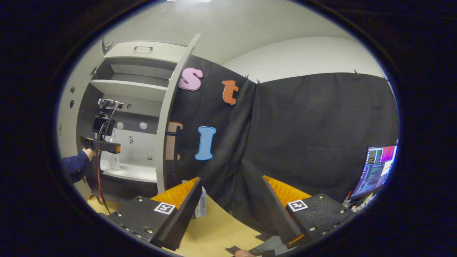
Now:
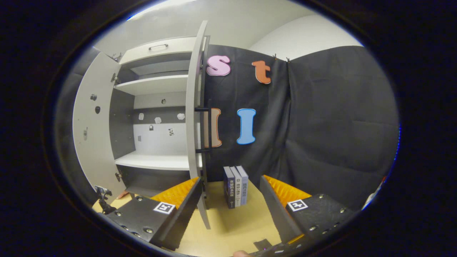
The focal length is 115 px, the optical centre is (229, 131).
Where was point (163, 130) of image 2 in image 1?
[123, 137]
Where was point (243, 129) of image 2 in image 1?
[202, 145]
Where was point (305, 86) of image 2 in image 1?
[268, 110]
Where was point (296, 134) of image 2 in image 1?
[252, 154]
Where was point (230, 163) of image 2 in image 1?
[186, 177]
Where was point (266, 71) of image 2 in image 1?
[234, 91]
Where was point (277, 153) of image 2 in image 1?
[232, 170]
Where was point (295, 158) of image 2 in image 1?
[250, 176]
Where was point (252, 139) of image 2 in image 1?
[210, 156]
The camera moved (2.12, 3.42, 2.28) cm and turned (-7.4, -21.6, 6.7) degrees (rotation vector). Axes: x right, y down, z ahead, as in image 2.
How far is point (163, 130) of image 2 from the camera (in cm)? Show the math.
Same point in image 1: (123, 137)
Lens distortion: too large to triangulate
Depth by eye ≈ 64.0 cm
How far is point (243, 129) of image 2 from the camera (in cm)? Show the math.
Same point in image 1: (202, 145)
Lens distortion: small
Without the rotation = (202, 145) rotated by (7.4, 21.6, -6.7) degrees = (247, 130)
Disparity in x = 247 - 243 = 4 px, too small to triangulate
Depth by eye ≈ 85.8 cm
